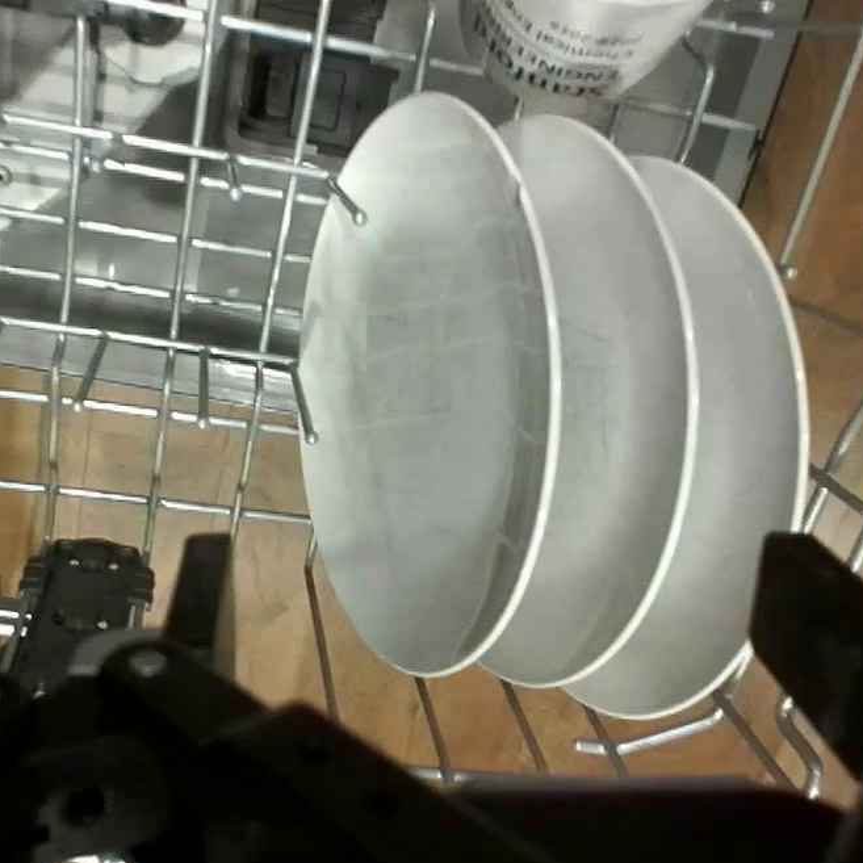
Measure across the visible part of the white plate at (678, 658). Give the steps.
True size ≈ 15.8 cm
Edges: (669, 712), (734, 207)
Size in pixels = √((734 − 669)² + (712 − 207)²) = 509 px
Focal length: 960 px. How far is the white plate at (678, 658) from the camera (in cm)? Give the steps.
Distance from the camera = focal length × true size / size in pixels = 960 × 15.8 / 509 = 29.8 cm
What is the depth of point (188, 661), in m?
0.116
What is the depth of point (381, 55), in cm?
37.4
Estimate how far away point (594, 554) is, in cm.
30.5
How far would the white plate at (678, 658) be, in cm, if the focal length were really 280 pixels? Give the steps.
Distance from the camera = focal length × true size / size in pixels = 280 × 15.8 / 509 = 8.7 cm
